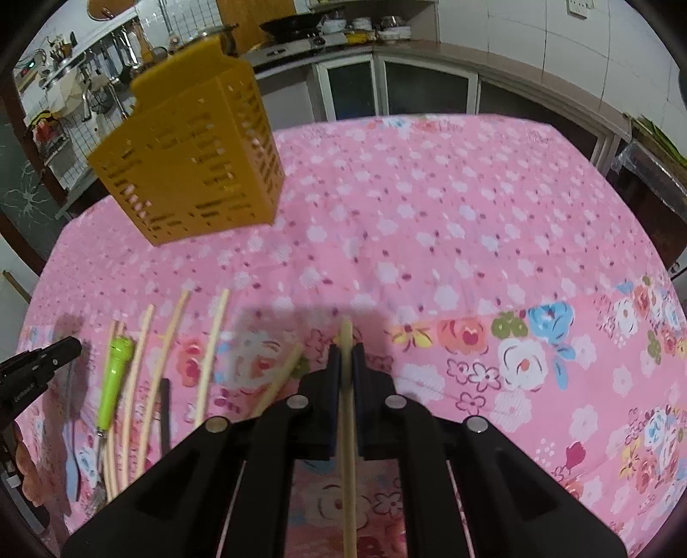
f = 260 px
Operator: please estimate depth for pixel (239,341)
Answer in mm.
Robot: 157 millimetres.
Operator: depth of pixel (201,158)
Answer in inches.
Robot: 6.2 inches.
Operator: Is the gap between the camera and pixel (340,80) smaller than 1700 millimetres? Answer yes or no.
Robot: Yes.
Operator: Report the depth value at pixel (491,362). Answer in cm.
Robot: 13.0 centimetres.
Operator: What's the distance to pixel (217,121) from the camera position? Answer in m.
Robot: 0.136 metres.
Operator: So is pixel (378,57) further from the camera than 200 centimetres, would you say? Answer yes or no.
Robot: No.
